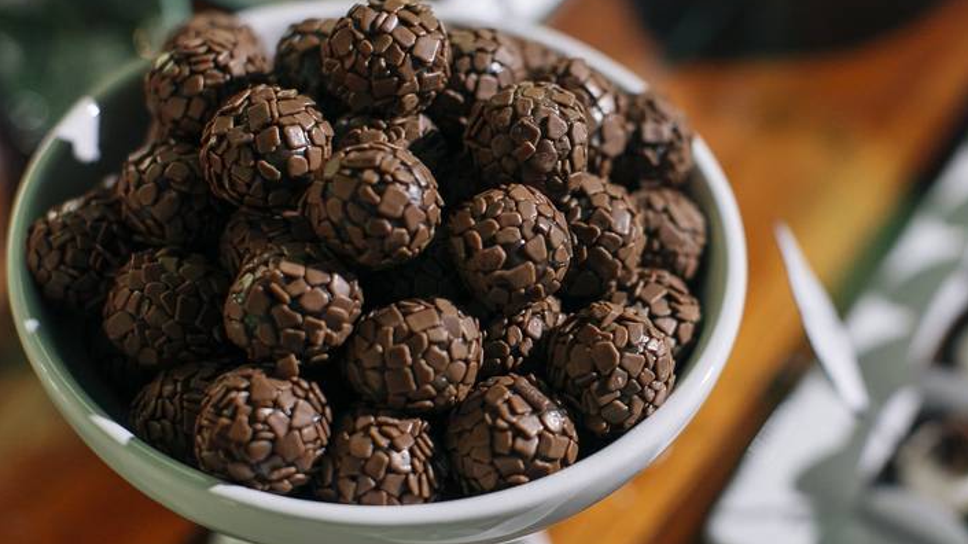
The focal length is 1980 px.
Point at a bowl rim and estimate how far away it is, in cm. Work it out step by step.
Location: (412, 513)
Endpoints: (17, 326), (736, 326)
Size in pixels = 736 - 17 = 719 px
Physical size ≈ 16.3 cm
Distance = focal length × physical size / size in pixels = 1980 × 16.3 / 719 = 44.9 cm
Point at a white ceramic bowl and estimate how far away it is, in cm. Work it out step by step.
Location: (315, 519)
Endpoints: (13, 300), (688, 415)
Size in pixels = √((688 - 13)² + (415 - 300)²) = 685 px
Physical size ≈ 15.3 cm
Distance = focal length × physical size / size in pixels = 1980 × 15.3 / 685 = 44.2 cm
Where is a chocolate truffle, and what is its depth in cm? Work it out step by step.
Location: (375, 205)
Endpoints: (304, 197), (440, 213)
Size in pixels = √((440 - 304)² + (213 - 197)²) = 137 px
Physical size ≈ 3.0 cm
Distance = focal length × physical size / size in pixels = 1980 × 3.0 / 137 = 43.4 cm
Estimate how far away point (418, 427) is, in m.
0.442
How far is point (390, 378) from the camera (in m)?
0.434
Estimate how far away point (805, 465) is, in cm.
57.8
